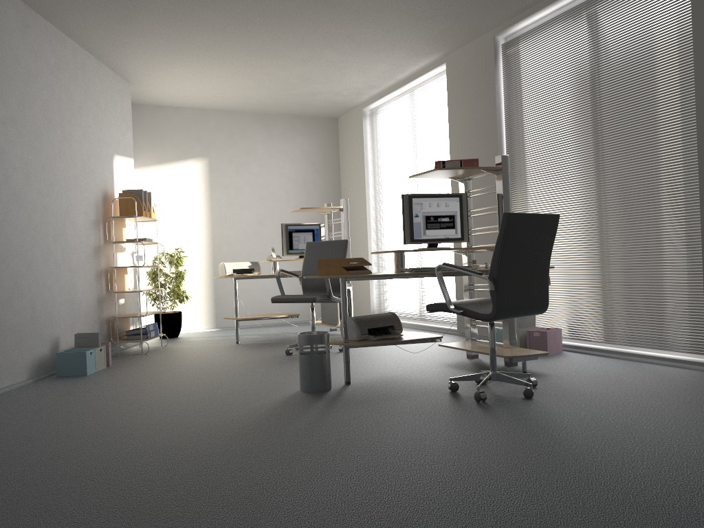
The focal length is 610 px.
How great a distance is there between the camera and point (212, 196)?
8.25 metres

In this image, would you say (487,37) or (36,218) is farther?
(487,37)

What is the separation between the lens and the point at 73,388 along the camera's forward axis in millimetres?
4353

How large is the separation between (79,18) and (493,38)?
3735mm

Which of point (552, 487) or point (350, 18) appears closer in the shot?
point (552, 487)

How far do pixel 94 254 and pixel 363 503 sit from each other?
473 cm

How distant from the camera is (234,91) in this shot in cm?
747

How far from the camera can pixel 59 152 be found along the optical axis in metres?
5.32

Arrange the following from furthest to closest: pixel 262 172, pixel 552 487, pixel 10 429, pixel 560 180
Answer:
pixel 262 172
pixel 560 180
pixel 10 429
pixel 552 487

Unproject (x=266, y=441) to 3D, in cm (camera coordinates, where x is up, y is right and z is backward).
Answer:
(-82, -39, -281)

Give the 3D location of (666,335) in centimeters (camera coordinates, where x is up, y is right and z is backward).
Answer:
(-51, 225, -436)

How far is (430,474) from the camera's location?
7.52 ft

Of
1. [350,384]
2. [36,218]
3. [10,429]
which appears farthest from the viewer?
[36,218]

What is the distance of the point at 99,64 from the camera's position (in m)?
6.22

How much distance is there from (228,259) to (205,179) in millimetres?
1124

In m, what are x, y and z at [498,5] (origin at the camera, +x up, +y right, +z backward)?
(2.24, 1.27, -5.29)

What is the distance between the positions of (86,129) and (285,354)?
2889mm

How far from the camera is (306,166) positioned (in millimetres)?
8841

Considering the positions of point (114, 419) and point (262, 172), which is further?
point (262, 172)

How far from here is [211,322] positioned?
8.20 metres

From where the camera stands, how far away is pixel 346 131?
884 cm

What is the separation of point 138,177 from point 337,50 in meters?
3.23

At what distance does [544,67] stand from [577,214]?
4.42ft
